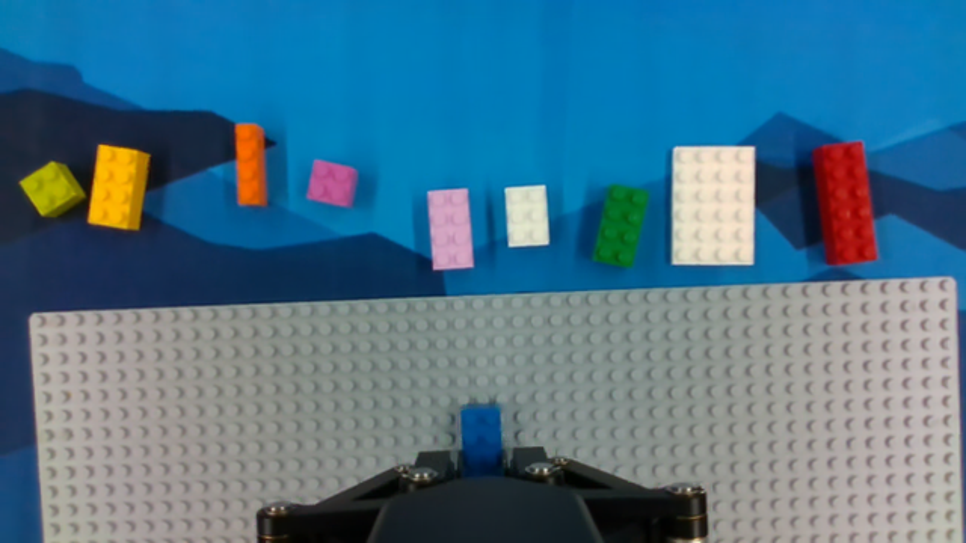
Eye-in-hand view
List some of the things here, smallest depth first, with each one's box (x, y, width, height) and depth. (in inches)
- red lego brick: [814, 142, 64, 123]; 10.7 in
- orange lego brick: [235, 124, 32, 83]; 10.8 in
- pink lego brick: [306, 160, 52, 48]; 10.8 in
- green lego brick: [593, 186, 56, 81]; 10.8 in
- white lego brick: [504, 186, 45, 61]; 10.9 in
- pink lego brick: [427, 189, 47, 81]; 10.9 in
- yellow lego brick: [88, 145, 61, 86]; 10.9 in
- yellow lego brick: [20, 161, 66, 56]; 10.9 in
- white lego brick: [672, 146, 83, 119]; 11.0 in
- gray lego baseplate: [30, 279, 933, 264]; 11.2 in

